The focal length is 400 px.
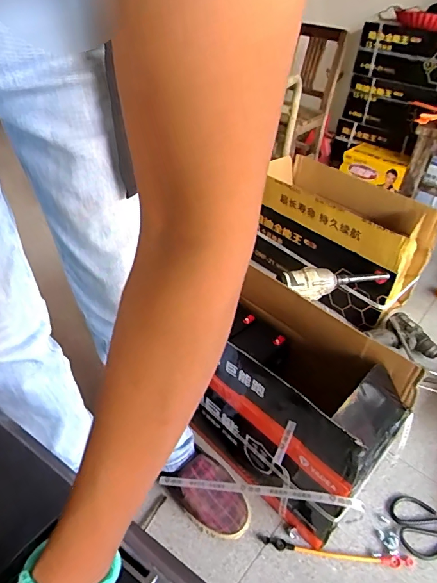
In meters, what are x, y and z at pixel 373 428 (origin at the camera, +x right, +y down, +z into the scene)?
(0.223, 0.197, 0.584)

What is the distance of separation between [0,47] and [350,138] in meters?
1.895

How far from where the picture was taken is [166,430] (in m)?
0.196

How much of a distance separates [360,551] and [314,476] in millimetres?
206

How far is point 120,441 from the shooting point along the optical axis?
0.191 metres

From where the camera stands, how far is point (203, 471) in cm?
67.5

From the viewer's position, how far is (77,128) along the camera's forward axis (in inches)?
14.80

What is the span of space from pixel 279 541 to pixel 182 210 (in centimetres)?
67.2

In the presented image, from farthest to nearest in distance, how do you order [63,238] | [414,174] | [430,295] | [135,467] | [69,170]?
[430,295], [414,174], [63,238], [69,170], [135,467]

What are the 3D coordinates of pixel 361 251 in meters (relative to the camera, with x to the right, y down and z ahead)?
(0.338, -0.095, 0.955)

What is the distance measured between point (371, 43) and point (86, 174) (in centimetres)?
196.0

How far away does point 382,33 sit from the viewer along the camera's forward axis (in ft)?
5.888

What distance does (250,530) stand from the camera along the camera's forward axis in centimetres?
66.5

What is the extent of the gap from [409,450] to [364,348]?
31.3 cm

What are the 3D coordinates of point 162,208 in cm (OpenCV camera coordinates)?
(-2.4, -3.5, 17.1)

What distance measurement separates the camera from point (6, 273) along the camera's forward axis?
1.360 ft

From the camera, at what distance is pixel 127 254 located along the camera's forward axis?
1.453 ft

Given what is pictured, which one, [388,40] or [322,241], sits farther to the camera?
[388,40]

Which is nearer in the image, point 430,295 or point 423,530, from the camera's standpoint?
point 423,530

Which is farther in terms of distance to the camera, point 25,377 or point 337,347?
point 337,347

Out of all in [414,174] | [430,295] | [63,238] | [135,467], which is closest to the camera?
[135,467]

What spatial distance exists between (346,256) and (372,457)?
1.825 feet

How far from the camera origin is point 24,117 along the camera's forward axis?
374mm
